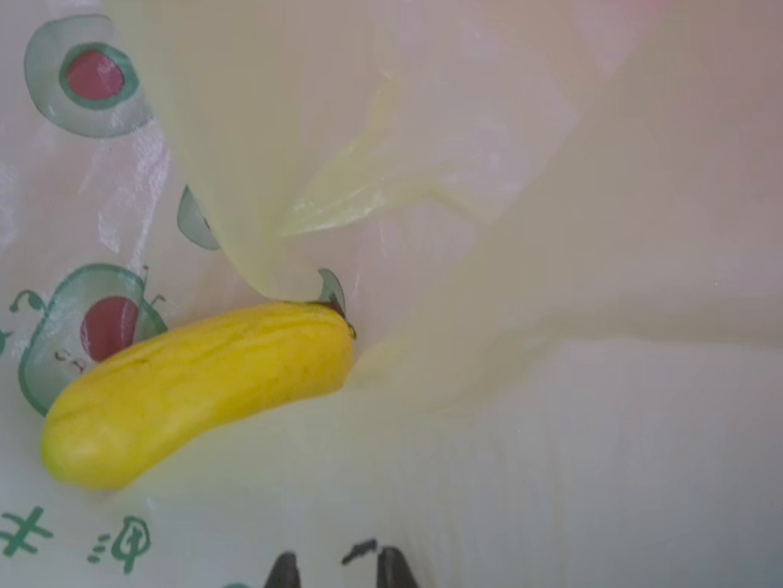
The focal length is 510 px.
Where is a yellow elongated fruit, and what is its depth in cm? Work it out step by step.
Location: (257, 358)
Edge pixels: (41, 454), (343, 318)
Size in pixels = √((343 - 41)² + (454 - 318)²) = 331 px
Real size ≈ 12.4 cm
Distance = focal length · real size / size in pixels = 510 · 12.4 / 331 = 19.1 cm
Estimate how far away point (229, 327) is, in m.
0.206
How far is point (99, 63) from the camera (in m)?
0.280
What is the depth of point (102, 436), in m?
0.178
